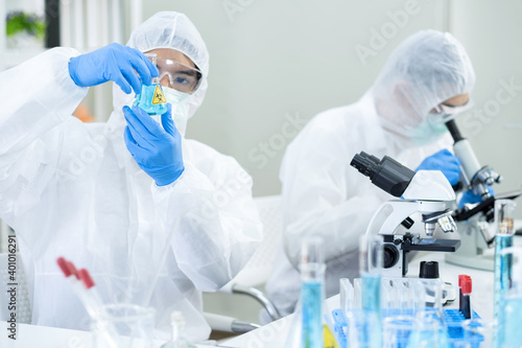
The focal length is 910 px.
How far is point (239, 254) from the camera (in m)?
1.75
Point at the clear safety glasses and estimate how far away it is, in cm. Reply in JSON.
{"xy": [179, 75], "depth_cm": 174.1}
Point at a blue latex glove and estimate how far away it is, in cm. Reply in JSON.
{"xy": [113, 68], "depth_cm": 150.0}
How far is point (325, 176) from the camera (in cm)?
200.8
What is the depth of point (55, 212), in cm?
168.0
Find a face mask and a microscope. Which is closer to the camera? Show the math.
Face mask: pixel (179, 108), depth: about 173.8 cm
Microscope: pixel (403, 209), depth: about 146.0 cm
Compare the depths: 146.0 < 173.8
Closer to the camera: microscope
